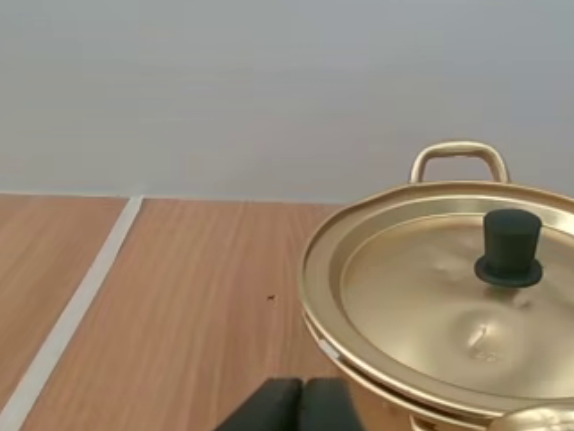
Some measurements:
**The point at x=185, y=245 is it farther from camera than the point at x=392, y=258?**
Yes.

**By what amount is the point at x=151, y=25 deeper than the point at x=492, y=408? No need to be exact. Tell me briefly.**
Roughly 23 centimetres farther from the camera.

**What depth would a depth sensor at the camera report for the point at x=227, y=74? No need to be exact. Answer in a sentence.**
I'd estimate 46 centimetres.

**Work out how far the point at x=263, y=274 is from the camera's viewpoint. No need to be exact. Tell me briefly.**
Approximately 42 centimetres.

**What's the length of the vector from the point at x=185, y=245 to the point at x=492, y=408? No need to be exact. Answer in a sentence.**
My estimate is 27 centimetres.

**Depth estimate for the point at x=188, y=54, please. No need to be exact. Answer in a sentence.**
Its depth is about 45 centimetres.

